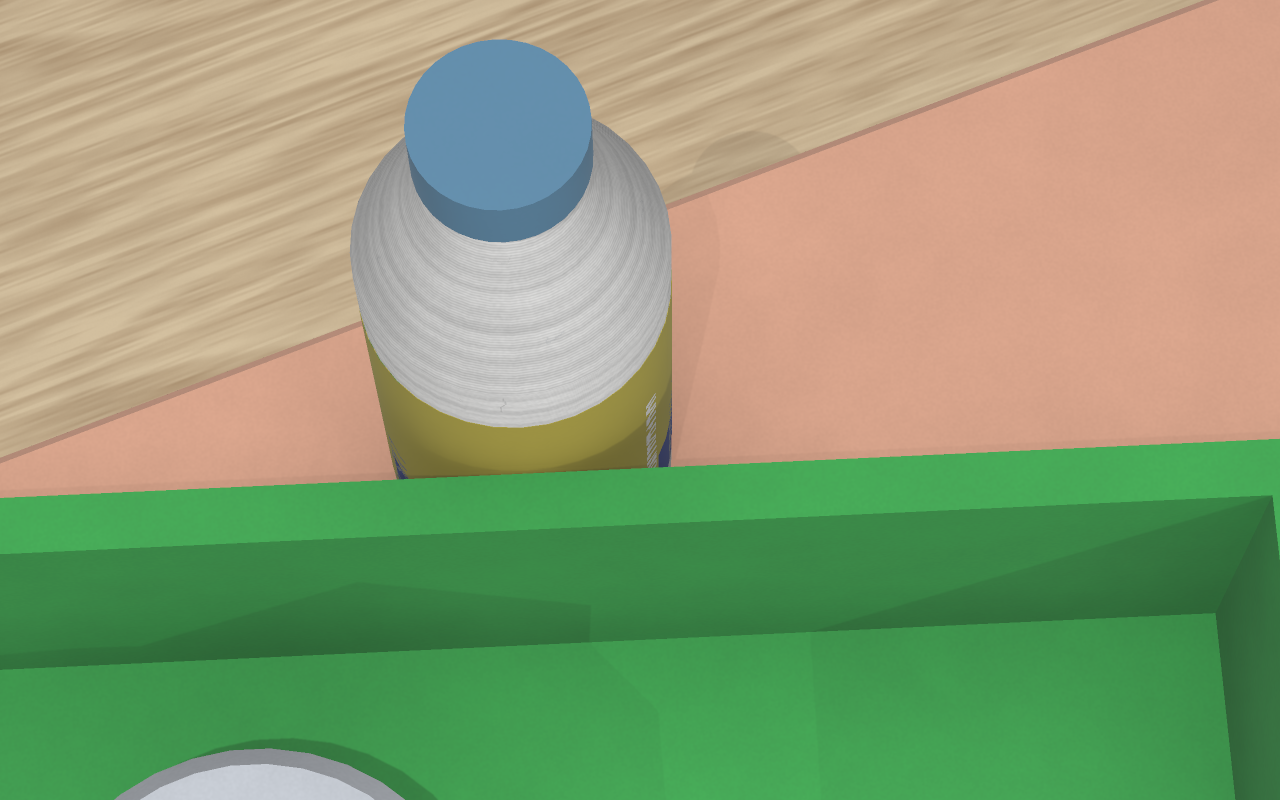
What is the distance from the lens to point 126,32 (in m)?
1.582

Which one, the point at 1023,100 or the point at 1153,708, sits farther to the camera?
the point at 1023,100

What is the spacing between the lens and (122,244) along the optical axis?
5.076ft

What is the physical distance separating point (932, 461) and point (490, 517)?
0.080m

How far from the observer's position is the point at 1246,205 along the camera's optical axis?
747 mm

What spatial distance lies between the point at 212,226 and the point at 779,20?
0.863 ft

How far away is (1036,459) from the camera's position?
0.649 metres

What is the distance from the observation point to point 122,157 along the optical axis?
5.122 ft

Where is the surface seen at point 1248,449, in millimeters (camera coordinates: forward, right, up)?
(649, 109, -9)

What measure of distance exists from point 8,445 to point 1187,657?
34.96 inches

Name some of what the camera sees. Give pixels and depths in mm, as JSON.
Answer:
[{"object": "bottle", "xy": [514, 278], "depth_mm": 594}]

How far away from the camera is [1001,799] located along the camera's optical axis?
0.701m

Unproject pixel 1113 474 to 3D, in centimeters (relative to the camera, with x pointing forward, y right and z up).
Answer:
(64.7, 8.5, -1.3)

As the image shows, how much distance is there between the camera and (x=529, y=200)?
0.572 meters

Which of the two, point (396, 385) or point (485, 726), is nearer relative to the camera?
point (396, 385)

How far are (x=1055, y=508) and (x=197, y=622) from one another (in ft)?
0.543

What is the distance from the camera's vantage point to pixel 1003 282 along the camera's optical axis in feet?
2.433

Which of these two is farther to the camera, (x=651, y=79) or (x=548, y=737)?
(x=651, y=79)
